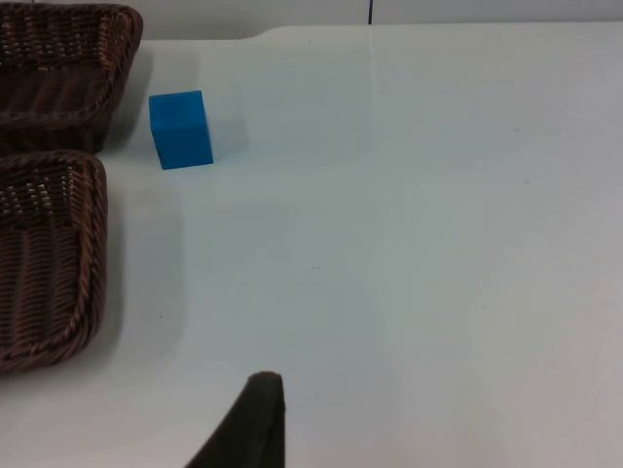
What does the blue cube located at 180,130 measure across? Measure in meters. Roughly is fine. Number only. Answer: 0.05
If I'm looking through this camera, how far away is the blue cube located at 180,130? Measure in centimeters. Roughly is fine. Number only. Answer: 53
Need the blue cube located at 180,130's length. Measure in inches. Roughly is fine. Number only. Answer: 3
